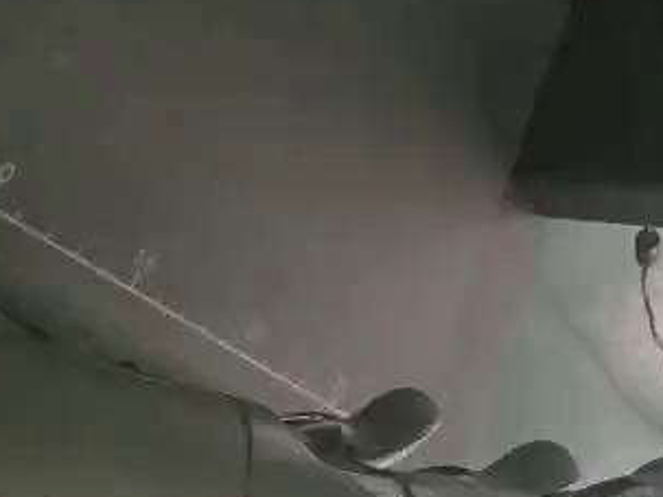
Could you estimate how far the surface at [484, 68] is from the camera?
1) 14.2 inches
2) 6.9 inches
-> 1)
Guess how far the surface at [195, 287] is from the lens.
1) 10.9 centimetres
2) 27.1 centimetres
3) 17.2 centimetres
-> 2)
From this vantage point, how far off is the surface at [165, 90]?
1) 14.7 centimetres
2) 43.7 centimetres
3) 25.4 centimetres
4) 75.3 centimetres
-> 3)
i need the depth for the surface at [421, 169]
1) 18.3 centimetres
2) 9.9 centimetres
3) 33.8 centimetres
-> 3)
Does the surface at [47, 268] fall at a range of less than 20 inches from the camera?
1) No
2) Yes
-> 2)
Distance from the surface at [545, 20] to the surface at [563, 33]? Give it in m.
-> 0.012 metres
